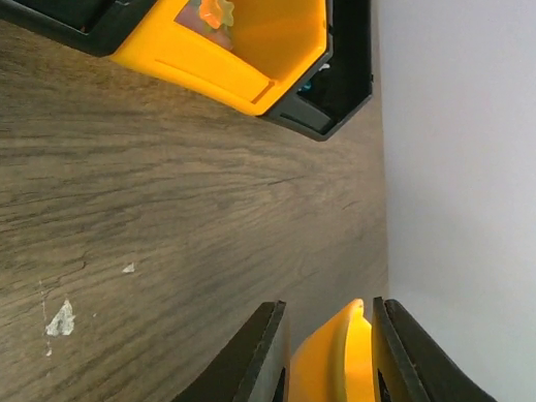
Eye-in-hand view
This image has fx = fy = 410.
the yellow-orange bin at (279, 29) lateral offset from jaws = 3.4 centimetres to the left.
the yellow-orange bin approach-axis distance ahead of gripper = 21.5 centimetres.
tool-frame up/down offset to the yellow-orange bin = 4.8 centimetres up.
